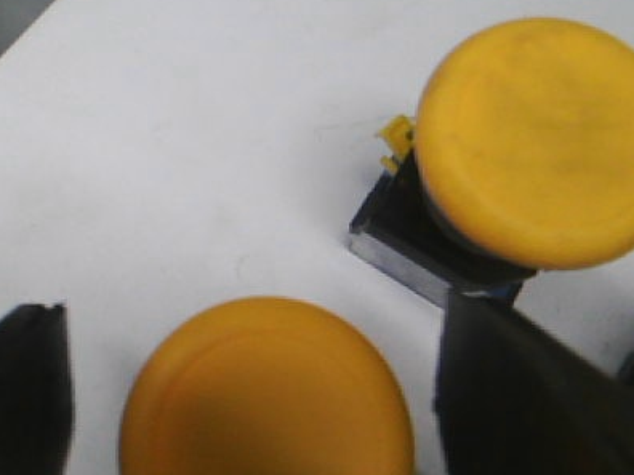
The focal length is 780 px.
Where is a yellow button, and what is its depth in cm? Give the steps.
Location: (266, 453)
Edges: (120, 443), (412, 443)
Span in the image = 412 − 120 = 292 px
Actual span ≈ 3.8 cm
Depth = focal length × actual span ÷ span in the image = 780 × 3.8 ÷ 292 = 10.2 cm
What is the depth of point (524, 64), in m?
0.116
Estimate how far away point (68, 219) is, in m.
0.186
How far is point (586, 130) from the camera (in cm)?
11.3
